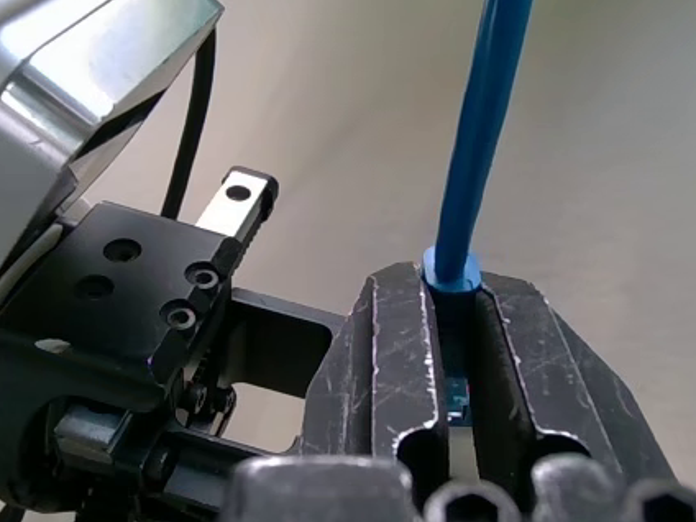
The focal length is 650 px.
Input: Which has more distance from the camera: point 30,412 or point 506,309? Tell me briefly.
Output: Looks like point 30,412.
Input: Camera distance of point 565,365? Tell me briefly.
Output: I'd estimate 7 centimeters.
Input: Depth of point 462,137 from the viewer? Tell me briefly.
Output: Looks like 8 centimeters.
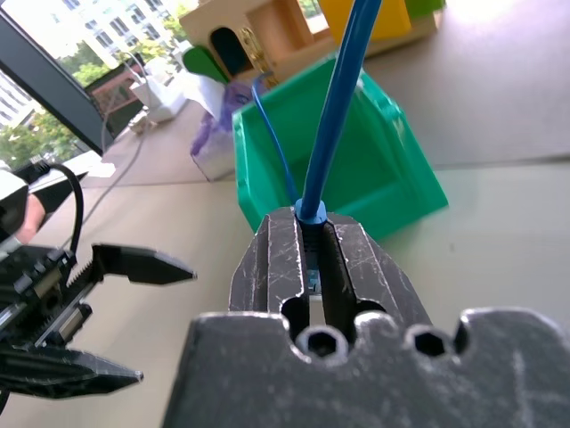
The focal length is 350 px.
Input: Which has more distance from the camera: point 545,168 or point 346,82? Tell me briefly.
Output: Looks like point 545,168.
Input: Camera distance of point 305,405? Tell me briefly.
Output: I'd estimate 4 centimeters.
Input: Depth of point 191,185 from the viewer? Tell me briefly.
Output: Looks like 47 centimeters.
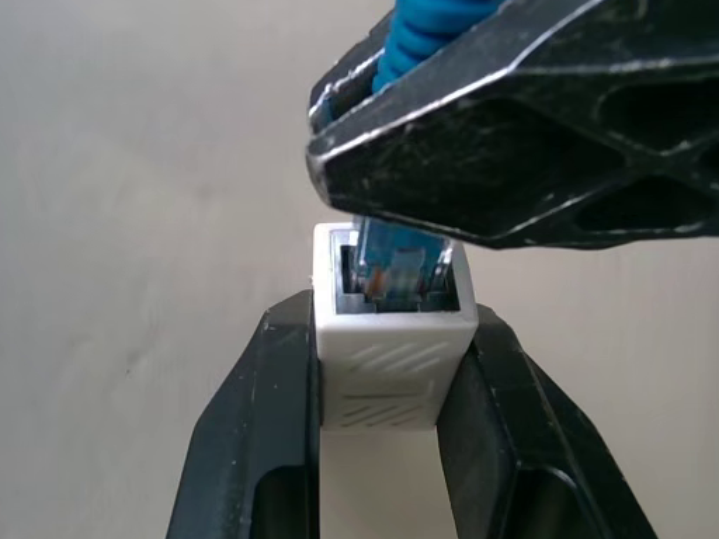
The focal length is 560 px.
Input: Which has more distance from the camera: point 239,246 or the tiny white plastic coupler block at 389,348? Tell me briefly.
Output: Looks like point 239,246.
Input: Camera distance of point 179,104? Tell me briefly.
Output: I'd estimate 11 centimeters.
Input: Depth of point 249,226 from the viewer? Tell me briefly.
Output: Looks like 11 centimeters.
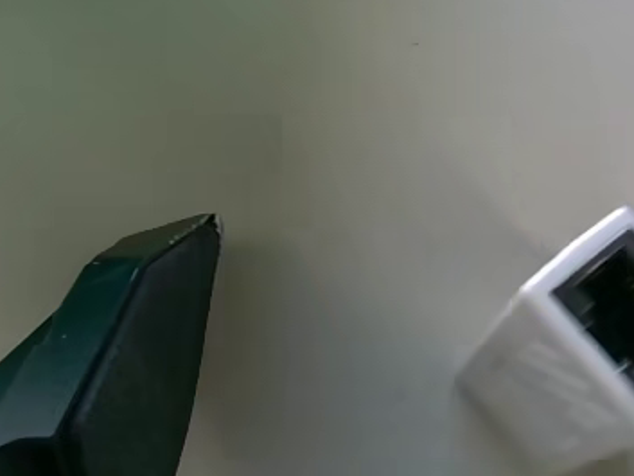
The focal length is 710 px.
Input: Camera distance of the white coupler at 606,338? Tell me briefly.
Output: I'd estimate 8 centimeters.
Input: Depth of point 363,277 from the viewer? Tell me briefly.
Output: Looks like 11 centimeters.
